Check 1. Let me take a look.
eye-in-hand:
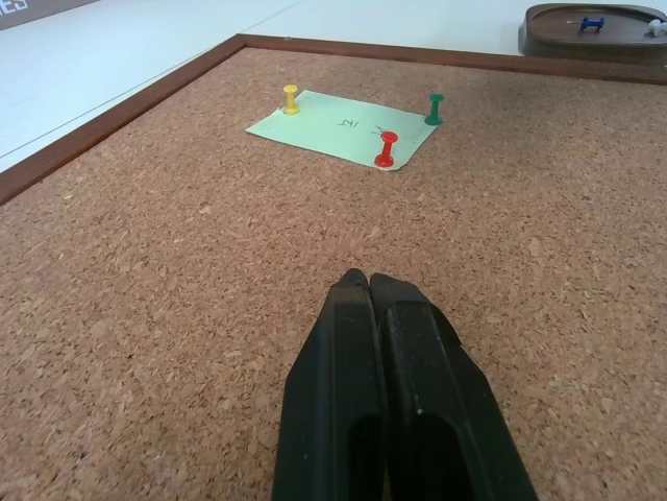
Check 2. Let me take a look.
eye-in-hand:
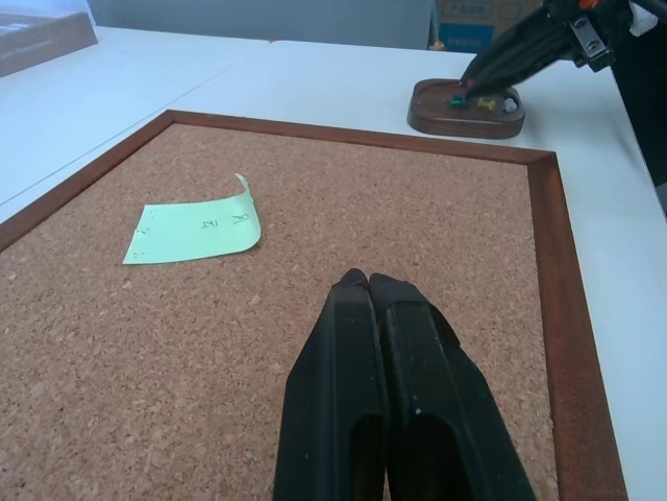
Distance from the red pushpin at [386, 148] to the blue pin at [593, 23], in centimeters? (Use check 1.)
22.0 cm

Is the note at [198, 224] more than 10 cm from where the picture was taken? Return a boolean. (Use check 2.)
true

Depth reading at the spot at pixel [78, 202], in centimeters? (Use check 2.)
23.9 cm

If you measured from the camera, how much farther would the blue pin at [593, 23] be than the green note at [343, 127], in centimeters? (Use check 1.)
8.5 cm

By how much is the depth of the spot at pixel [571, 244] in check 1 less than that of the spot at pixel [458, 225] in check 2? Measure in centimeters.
8.7 cm

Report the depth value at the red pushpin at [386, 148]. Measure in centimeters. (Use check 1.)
15.9 cm

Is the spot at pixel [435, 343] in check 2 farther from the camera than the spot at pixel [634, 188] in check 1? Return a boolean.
false

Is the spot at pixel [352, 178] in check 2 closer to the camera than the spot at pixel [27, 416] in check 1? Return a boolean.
false

